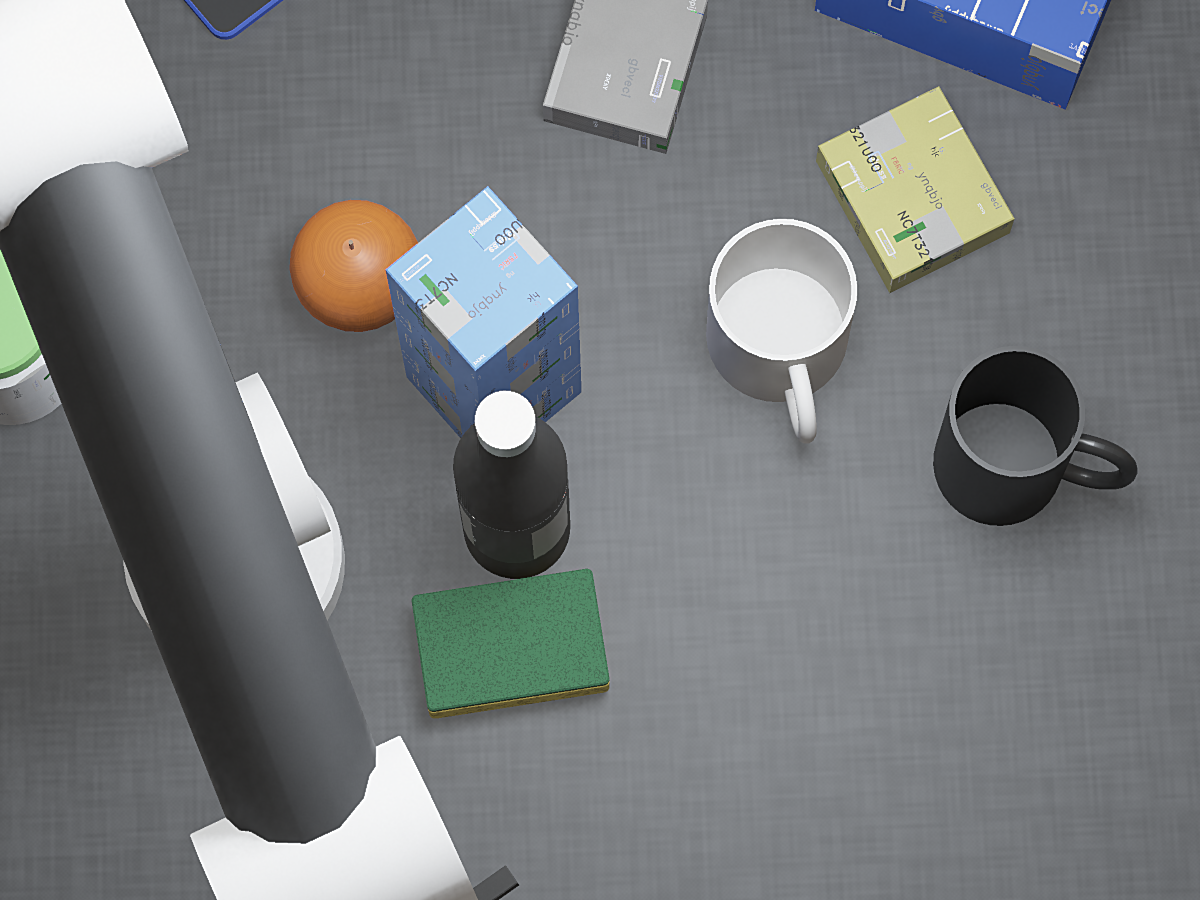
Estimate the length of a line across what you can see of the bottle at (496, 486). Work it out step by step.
Real size ~ 5.8 cm
Edge pixels: (457, 492), (567, 477)
Size in pixels = sqrt((567 - 457)**2 + (492 - 477)**2) = 111 px
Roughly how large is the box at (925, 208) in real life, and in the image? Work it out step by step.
Real size ~ 9.2 cm
Edge pixels: (875, 118), (954, 260)
Size in pixels = sqrt((954 - 875)**2 + (260 - 118)**2) = 162 px
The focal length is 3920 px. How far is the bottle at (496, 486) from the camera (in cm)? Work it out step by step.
Depth = focal length * real size / size in pixels = 3920 * 5.8 / 111 = 204.8 cm
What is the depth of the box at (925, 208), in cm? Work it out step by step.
Depth = focal length * real size / size in pixels = 3920 * 9.2 / 162 = 222.6 cm
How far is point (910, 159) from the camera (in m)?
2.21
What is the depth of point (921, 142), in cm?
221.7
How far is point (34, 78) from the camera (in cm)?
157.8
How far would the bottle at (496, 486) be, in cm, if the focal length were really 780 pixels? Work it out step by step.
Depth = focal length * real size / size in pixels = 780 * 5.8 / 111 = 40.8 cm
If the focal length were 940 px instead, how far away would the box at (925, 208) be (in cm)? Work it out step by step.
Depth = focal length * real size / size in pixels = 940 * 9.2 / 162 = 53.4 cm
